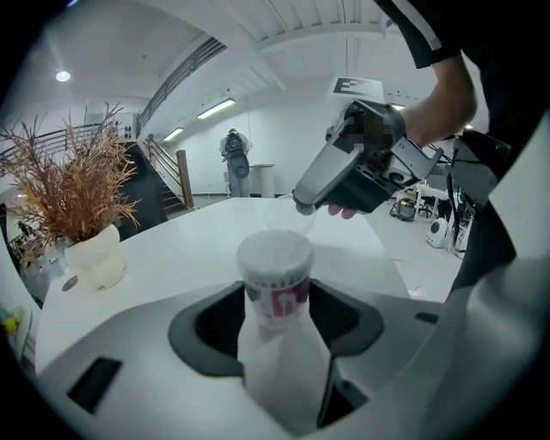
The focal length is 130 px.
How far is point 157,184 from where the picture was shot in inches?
24.30

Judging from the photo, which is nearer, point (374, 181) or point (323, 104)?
point (374, 181)

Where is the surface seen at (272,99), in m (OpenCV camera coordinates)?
(-0.059, -2.628, 2.241)

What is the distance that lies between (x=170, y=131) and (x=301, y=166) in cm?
469.0

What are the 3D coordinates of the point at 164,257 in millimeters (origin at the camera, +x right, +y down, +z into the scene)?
(-210, 73, 197)

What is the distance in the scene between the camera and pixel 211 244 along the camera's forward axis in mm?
248

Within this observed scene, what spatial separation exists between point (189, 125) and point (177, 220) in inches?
191.23

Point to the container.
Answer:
[276,266]

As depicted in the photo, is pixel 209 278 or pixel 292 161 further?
pixel 292 161

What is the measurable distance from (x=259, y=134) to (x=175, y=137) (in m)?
3.61

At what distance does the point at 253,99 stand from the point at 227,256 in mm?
3619

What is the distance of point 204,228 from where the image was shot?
0.32 metres

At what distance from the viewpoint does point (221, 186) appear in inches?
141.64

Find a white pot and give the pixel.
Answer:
[94, 257]

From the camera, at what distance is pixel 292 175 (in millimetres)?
2749

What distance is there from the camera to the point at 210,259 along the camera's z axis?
0.658 feet

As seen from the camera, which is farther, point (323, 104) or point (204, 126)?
point (204, 126)

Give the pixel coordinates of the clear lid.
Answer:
[288,218]

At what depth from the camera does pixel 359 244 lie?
232 mm

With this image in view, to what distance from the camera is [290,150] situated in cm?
257.0
